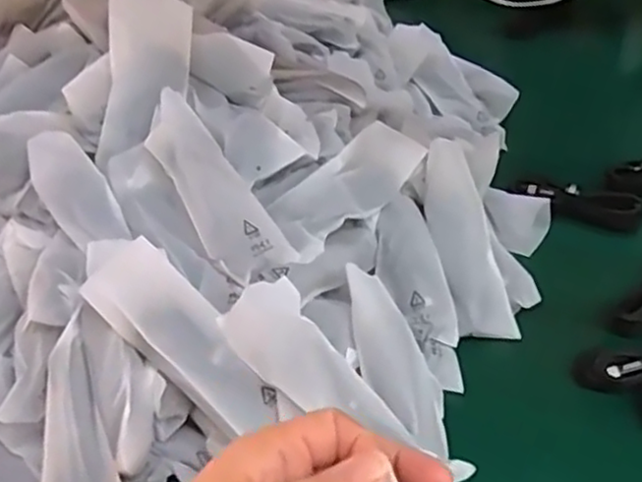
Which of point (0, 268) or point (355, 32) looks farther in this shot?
point (355, 32)

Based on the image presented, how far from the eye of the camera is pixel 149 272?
423 millimetres

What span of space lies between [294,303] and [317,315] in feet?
0.081

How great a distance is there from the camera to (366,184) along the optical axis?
1.682 ft

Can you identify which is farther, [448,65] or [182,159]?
[448,65]

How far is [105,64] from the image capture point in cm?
49.2

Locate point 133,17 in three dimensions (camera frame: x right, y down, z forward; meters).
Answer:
(-0.133, -0.158, 0.488)

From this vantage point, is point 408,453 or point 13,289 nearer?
point 408,453

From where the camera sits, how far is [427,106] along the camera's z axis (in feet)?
2.183

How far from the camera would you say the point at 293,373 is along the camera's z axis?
1.389 ft

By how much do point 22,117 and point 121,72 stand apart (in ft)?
0.241

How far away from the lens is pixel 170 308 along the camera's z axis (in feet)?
1.393

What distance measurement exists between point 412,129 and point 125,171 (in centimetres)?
24.0

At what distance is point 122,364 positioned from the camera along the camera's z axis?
419 millimetres

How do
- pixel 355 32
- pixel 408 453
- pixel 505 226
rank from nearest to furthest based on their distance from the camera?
pixel 408 453 → pixel 505 226 → pixel 355 32

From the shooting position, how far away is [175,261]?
44.9cm

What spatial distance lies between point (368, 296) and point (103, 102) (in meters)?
0.231

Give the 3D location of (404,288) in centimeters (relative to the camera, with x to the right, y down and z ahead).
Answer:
(6.0, 3.4, 49.7)

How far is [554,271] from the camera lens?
22.61 inches

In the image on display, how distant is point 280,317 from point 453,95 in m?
0.361

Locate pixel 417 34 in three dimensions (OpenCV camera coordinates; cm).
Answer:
(9.8, -20.9, 70.1)

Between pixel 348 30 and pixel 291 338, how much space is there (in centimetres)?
38.5

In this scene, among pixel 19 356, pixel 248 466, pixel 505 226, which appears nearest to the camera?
pixel 248 466
